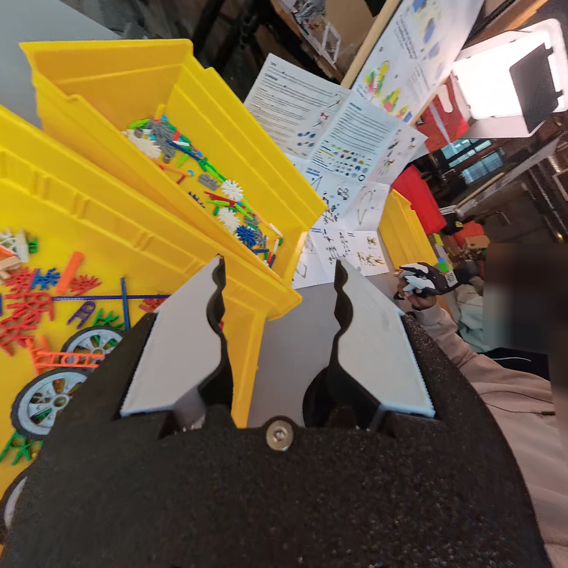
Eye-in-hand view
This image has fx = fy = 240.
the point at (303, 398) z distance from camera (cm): 34.4
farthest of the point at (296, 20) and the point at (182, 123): point at (296, 20)
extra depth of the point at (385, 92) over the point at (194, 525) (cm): 43.4
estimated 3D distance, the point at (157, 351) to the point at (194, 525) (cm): 4.8
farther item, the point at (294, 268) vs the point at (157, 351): point at (294, 268)
